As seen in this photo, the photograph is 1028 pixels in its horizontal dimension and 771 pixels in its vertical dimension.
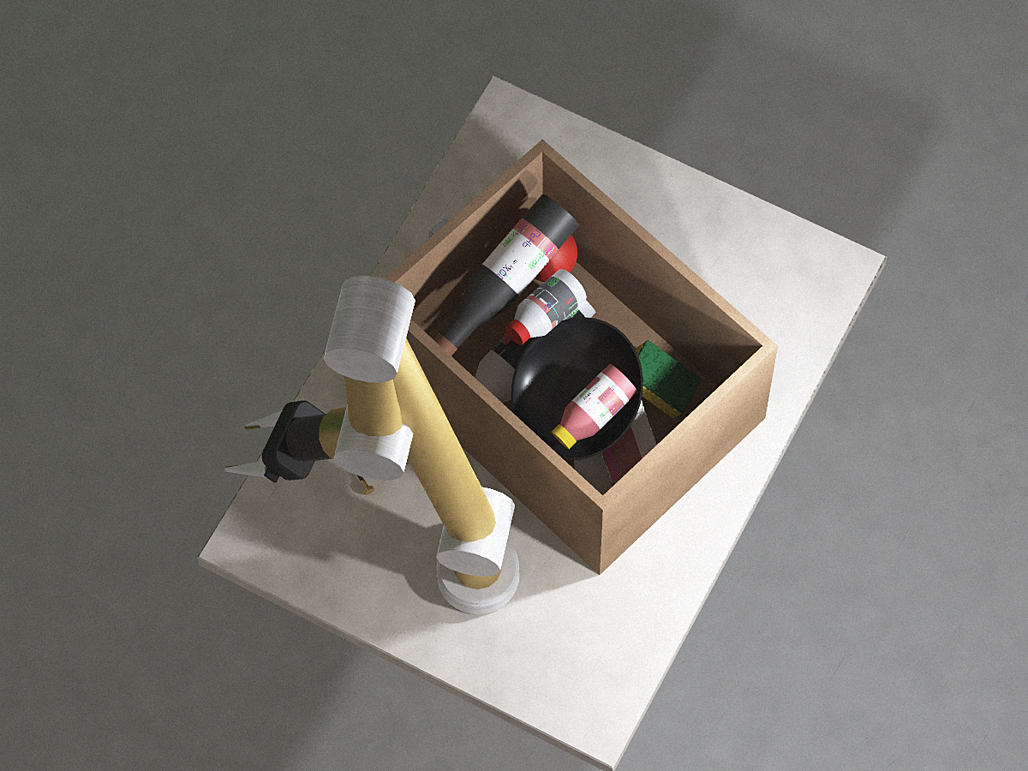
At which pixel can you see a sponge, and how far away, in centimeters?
(666, 379), 367.1 centimeters

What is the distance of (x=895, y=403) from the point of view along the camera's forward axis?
15.257 ft

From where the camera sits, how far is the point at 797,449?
4.62 metres

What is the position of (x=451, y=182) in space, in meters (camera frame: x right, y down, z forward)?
(-0.083, -0.268, 3.853)

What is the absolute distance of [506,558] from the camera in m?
3.60

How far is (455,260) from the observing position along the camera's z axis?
143.85 inches

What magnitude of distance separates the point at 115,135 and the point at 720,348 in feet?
5.20

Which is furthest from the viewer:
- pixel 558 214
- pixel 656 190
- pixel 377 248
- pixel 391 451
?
pixel 377 248

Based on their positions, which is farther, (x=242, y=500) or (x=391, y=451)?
(x=242, y=500)

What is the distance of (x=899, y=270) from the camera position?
4.75m

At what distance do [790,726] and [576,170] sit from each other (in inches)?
46.73

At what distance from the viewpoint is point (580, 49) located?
492.0cm

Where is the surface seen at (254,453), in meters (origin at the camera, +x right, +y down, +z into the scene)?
(-0.411, 0.108, 4.625)

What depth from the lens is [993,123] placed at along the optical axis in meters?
4.85

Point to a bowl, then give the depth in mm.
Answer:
(567, 375), 3621 mm

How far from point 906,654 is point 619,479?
41.24 inches

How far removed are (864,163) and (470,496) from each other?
167.8 centimetres

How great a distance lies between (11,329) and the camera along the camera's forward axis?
15.476 feet

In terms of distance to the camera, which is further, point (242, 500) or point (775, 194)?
point (775, 194)
